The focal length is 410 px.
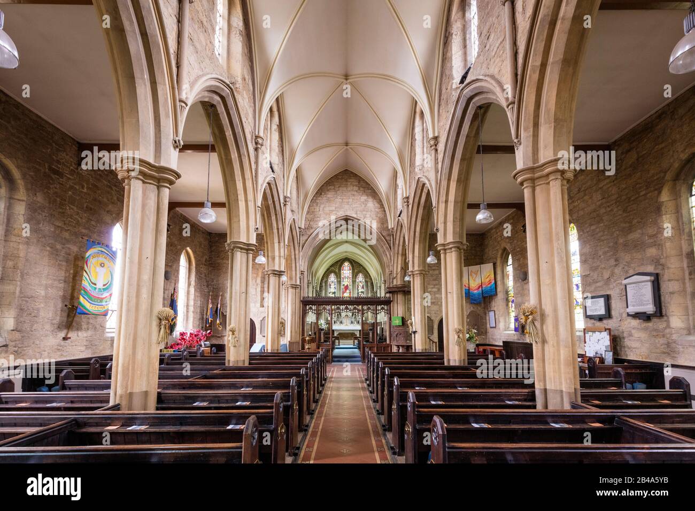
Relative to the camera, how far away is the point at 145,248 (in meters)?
5.45

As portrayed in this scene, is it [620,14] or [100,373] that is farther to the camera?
[100,373]

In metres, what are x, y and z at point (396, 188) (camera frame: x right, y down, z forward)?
(2.37, -3.19, 19.73)

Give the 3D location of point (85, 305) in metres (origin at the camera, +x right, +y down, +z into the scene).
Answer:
(-6.46, 1.23, 10.15)

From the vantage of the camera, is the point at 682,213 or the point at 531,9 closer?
the point at 531,9

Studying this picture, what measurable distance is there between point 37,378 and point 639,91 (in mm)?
13338

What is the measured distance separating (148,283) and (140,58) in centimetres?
299

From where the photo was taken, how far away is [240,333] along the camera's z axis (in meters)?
10.1

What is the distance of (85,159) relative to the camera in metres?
10.4

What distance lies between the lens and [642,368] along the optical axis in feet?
28.8

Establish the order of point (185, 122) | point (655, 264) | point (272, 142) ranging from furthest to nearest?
point (272, 142)
point (185, 122)
point (655, 264)

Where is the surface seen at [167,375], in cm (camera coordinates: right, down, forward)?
(-373, 249, 852)

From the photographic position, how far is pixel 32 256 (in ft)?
28.5

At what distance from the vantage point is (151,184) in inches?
223

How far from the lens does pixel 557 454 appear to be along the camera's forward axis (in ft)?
9.35

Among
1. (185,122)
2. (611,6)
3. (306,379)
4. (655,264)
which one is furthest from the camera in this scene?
(185,122)

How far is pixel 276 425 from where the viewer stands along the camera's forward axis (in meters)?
3.87

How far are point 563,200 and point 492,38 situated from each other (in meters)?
3.79

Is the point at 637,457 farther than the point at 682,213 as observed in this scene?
No

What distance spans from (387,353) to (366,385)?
110cm

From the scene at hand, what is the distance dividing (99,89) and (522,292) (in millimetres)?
14912

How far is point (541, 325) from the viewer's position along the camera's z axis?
219 inches

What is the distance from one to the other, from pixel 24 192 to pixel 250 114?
5.32 metres
